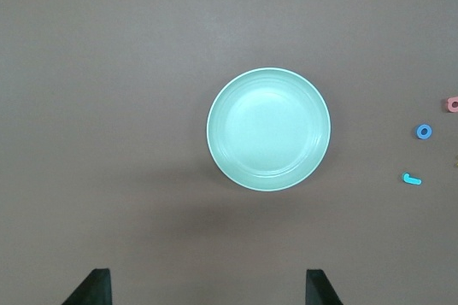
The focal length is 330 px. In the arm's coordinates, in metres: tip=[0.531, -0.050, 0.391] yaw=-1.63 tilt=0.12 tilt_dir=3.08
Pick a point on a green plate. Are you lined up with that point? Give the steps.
Green plate: pixel (268, 129)
Spot straight below the gripper: (223, 139)
Gap right in the picture ≈ 0.074 m
Gap up in the picture ≈ 0.014 m
Picture right, in the arm's axes = (cos(yaw), sin(yaw)) = (cos(-1.63), sin(-1.63)) = (-0.059, -0.998)
Picture up, in the arm's axes = (-sin(yaw), cos(yaw)) = (0.998, -0.059)
Move = gap right · picture right + gap up · picture up = 0.074 · (-0.059, -0.998) + 0.014 · (0.998, -0.059) = (0.010, -0.075) m
New position = tip + move = (0.531, -0.050) + (0.010, -0.075) = (0.541, -0.125) m
Length of the move = √(0.010² + (-0.075)²) = 0.076 m
Lined up (within 0.02 m)? 0.076 ≥ 0.02, so no
